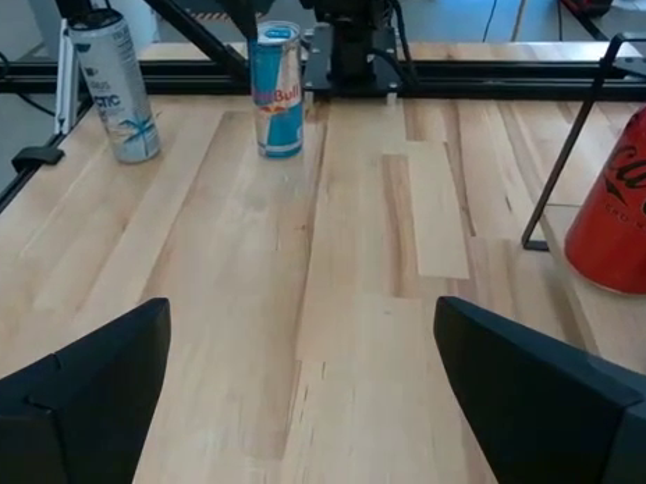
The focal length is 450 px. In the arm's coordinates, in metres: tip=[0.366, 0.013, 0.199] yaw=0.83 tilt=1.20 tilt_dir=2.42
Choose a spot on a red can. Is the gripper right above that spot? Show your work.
Red can: pixel (645, 192)
Spot straight below the gripper: below the picture
Offset right in the picture ≈ 0.196 m
Offset up in the picture ≈ 0.132 m
Picture right, in the arm's axes = (cos(yaw), sin(yaw)) = (cos(0.83), sin(0.83)) = (0.675, 0.738)
Picture up, in the arm's axes = (-sin(yaw), cos(yaw)) = (-0.738, 0.675)
Move = offset right · picture right + offset up · picture up = 0.196 · (0.675, 0.738) + 0.132 · (-0.738, 0.675) = (0.035, 0.234) m
New position = tip + move = (0.366, 0.013) + (0.035, 0.234) = (0.401, 0.247) m
Length of the move = √(0.035² + 0.234²) = 0.237 m
Lined up (within 0.02 m)? 0.237 ≥ 0.02, so no
